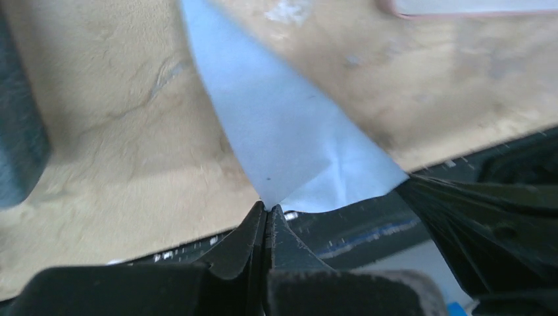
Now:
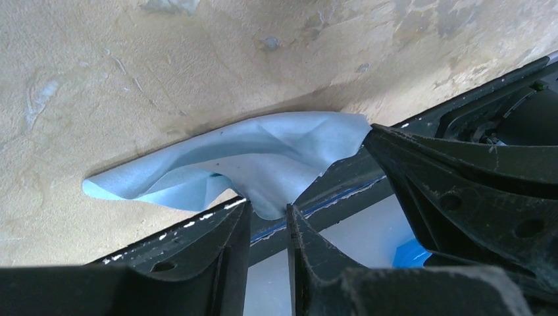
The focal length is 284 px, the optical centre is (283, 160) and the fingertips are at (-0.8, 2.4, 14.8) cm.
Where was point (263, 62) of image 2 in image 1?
[342, 77]
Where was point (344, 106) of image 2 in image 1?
[398, 133]
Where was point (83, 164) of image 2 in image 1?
[176, 146]
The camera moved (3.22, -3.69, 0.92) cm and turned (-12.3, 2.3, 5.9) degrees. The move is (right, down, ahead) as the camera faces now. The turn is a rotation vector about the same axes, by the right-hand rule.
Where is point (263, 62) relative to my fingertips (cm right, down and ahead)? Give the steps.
Match in image 1: (342, 77)
Lens distortion: small
Corrected for the turn = (342, 77) rotated by (12.3, -2.3, -5.9) degrees = (322, 0)
Disparity in y = 0 - 62 = -62 px
Pixels from centre = 0 - 160 = -160 px
Depth = (focal length * move down - pixels from centre * move ahead) / disparity = (284 * (-3.69) - (-160) * 0.92) / (-62) = (-1047.96 - (-147.2)) / (-62) = -900.76 / (-62) = 14.5 cm
Right of the camera = (x - centre x) * depth / focal length = (263 - 283) * 14.5 / 284 = -1.0 cm
Down from the camera = (y - centre y) * depth / focal length = (62 - 160) * 14.5 / 284 = -5.0 cm
Offset = (right, down, depth) - fingertips = (-1.0, -5.0, 14.5) - (-0.8, 2.4, 14.8) = (-0.2, -7.4, -0.3) cm
Between the fingers? no
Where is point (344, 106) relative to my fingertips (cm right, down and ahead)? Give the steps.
Match in image 1: (398, 133)
Lens distortion: small
Corrected for the turn = (398, 133) rotated by (12.3, -2.3, -5.9) degrees = (384, 58)
Disparity in y = 58 - 106 = -48 px
Pixels from centre = 58 - 160 = -102 px
Depth = (focal length * move down - pixels from centre * move ahead) / disparity = (284 * (-3.69) - (-102) * 0.92) / (-48) = (-1047.96 - (-93.84)) / (-48) = -954.12 / (-48) = 19.9 cm
Right of the camera = (x - centre x) * depth / focal length = (344 - 283) * 19.9 / 284 = 4.3 cm
Down from the camera = (y - centre y) * depth / focal length = (106 - 160) * 19.9 / 284 = -3.8 cm
Offset = (right, down, depth) - fingertips = (4.3, -3.8, 19.9) - (-0.8, 2.4, 14.8) = (5.1, -6.2, 5.1) cm
Between the fingers? no
